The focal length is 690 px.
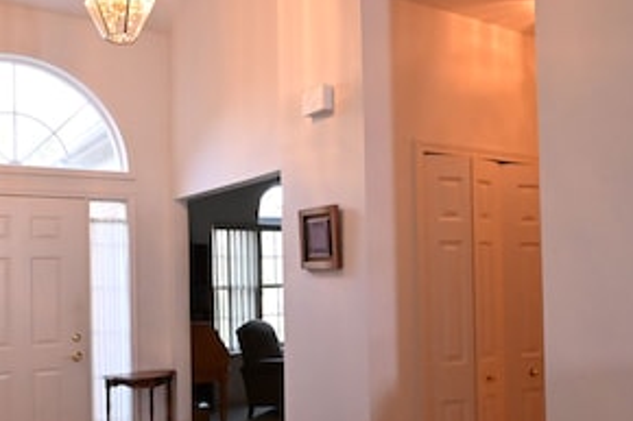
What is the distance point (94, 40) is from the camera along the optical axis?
5.16 m

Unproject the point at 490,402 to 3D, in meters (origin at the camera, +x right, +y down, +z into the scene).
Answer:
(0.88, 0.99, 3.50)

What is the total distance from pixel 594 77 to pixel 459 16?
1480 mm

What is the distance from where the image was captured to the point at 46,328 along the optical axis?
4773 millimetres

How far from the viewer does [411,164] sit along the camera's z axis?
3312mm

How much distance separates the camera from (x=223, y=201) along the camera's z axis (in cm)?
731

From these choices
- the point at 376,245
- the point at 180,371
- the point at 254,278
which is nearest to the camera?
the point at 376,245

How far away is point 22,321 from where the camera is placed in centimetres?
468

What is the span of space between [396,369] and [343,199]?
2.72 feet

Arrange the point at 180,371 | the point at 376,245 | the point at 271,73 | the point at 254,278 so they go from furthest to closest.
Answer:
the point at 254,278
the point at 180,371
the point at 271,73
the point at 376,245

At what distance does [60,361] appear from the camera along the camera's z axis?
15.7 ft

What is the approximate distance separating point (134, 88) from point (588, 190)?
391 centimetres

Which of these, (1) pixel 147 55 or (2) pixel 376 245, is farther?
(1) pixel 147 55

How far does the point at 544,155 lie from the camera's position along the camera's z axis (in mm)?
2363

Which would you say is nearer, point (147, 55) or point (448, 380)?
point (448, 380)

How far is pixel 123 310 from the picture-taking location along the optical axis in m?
5.14

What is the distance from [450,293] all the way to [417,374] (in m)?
0.43

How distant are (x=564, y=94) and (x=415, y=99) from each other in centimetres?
113

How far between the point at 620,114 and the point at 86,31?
161 inches

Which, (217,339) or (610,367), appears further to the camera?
(217,339)

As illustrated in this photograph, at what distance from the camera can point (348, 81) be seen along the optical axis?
329cm

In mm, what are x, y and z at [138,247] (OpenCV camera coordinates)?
(-1370, 294, 5212)

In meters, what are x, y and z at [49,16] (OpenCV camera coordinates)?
(-1.93, -1.38, 4.99)
